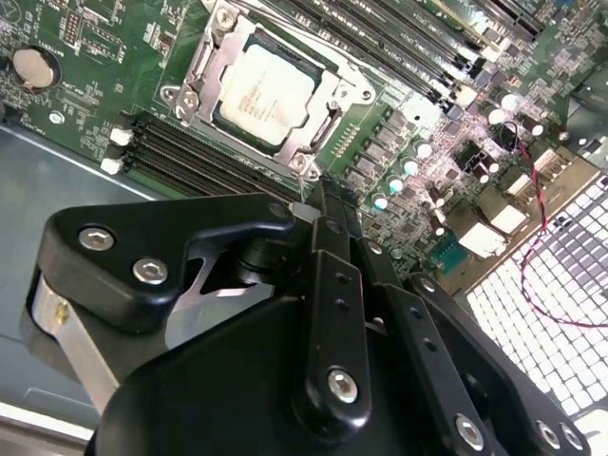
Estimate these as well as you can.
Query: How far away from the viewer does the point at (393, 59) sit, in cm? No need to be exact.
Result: 19 cm.
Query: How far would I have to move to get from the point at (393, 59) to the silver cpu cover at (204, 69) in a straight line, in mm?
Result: 98 mm.
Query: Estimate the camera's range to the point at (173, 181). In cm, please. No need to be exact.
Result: 23 cm.
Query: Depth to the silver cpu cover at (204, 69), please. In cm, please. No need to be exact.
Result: 19 cm.
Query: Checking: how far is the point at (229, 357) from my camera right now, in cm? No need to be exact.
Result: 7 cm.
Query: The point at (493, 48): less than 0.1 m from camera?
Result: No.
